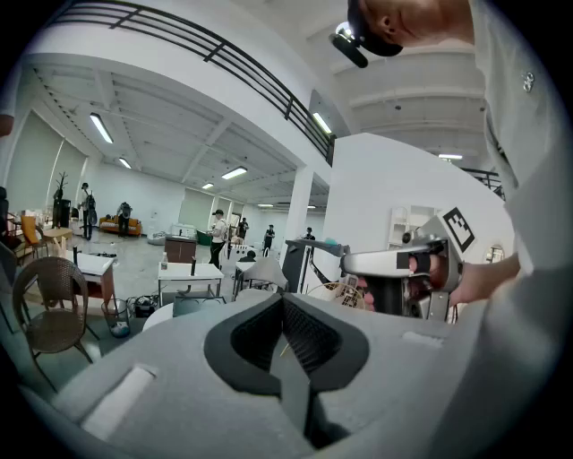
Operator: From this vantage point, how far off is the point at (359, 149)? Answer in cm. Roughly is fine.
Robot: 254
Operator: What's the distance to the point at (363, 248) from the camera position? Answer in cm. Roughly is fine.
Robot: 223
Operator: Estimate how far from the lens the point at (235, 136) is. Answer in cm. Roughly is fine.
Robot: 211
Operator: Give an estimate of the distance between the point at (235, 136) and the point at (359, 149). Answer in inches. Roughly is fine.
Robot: 102
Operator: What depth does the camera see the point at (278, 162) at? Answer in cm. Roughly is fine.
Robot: 293
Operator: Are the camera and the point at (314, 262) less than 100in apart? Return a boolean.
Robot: True
